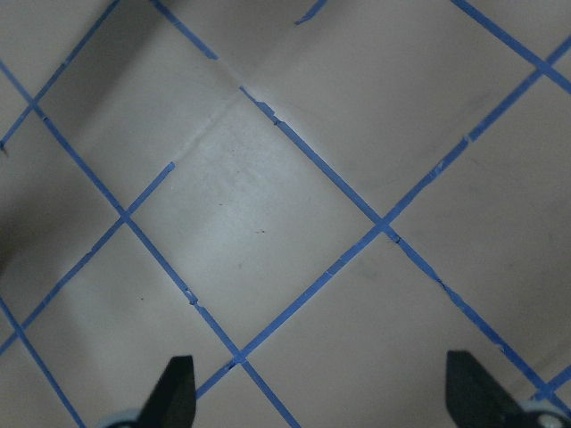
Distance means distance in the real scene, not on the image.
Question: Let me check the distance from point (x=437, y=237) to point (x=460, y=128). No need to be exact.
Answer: Just about 125mm.

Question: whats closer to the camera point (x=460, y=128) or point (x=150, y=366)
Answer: Point (x=460, y=128) sits closer.

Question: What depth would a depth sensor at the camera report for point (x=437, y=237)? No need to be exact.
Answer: Point (x=437, y=237) sits about 468mm away.

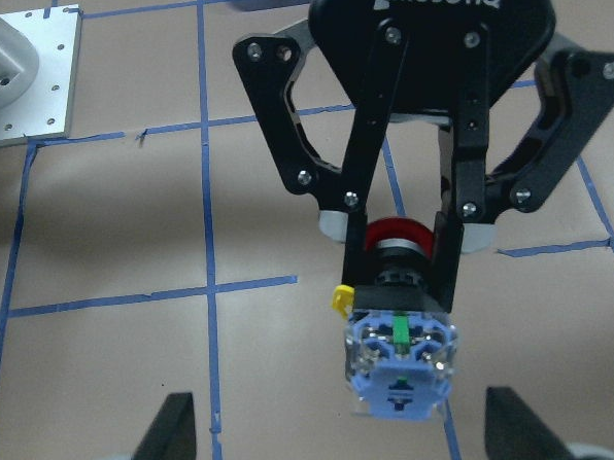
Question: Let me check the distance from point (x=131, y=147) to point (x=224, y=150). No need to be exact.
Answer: Just about 130mm.

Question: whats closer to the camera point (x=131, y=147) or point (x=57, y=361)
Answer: Point (x=57, y=361) sits closer.

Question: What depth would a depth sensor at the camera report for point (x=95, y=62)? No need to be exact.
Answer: Point (x=95, y=62) sits about 727mm away.

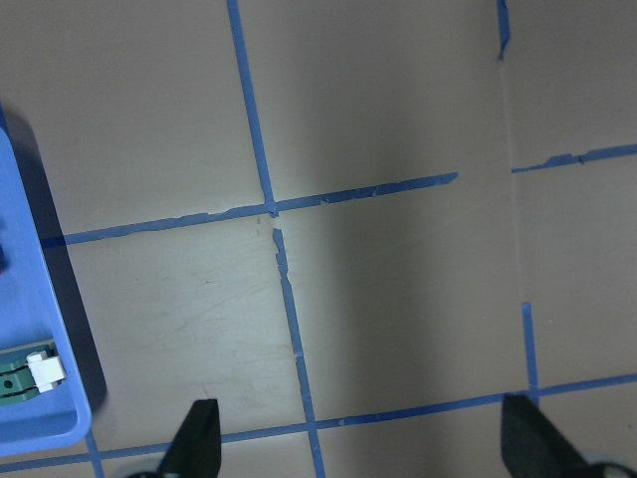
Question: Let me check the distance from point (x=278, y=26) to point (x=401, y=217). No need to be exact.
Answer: Just about 215mm.

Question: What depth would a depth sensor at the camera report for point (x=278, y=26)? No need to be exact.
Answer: Point (x=278, y=26) sits about 428mm away.

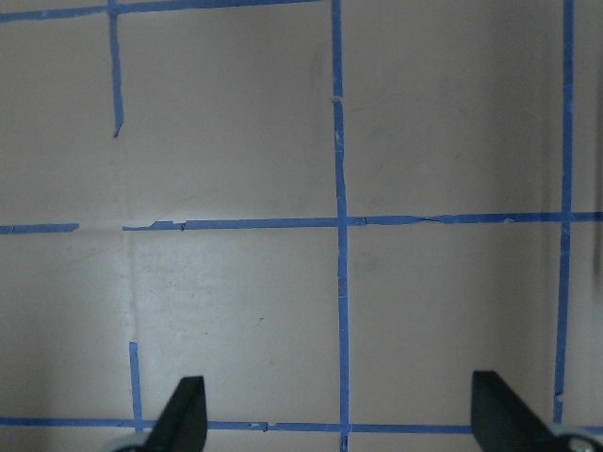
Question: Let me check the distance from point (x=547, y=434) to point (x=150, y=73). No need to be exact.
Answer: Just about 494mm.

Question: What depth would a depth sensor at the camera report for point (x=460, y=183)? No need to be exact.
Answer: Point (x=460, y=183) sits about 475mm away.

